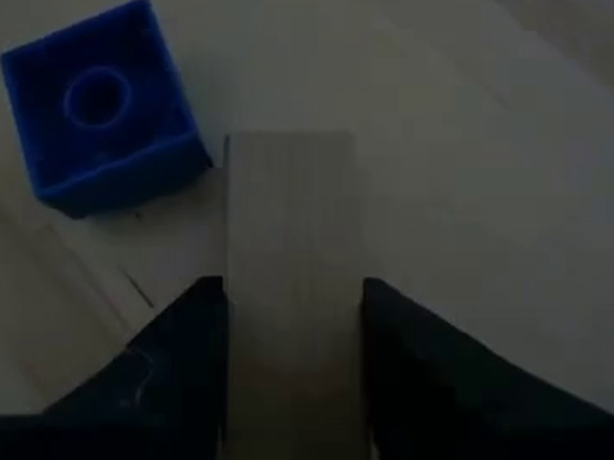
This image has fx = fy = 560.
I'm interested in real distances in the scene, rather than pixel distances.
measured distance the spot at x=411, y=142 to the spot at x=301, y=96	22 mm
the spot at x=284, y=12 depth	110 mm
Euclidean the spot at x=0, y=247–the spot at x=365, y=41	81 mm
